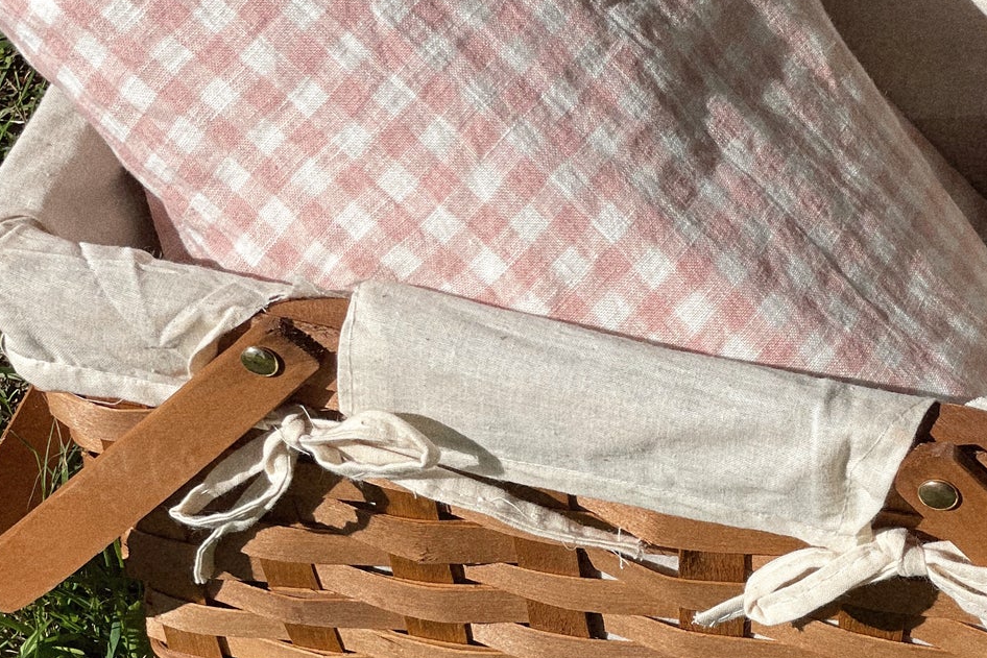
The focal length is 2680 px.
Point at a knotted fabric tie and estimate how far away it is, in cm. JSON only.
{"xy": [369, 461], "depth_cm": 79.3}
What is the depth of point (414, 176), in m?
0.784
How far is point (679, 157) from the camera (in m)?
0.804
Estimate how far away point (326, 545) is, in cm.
85.7
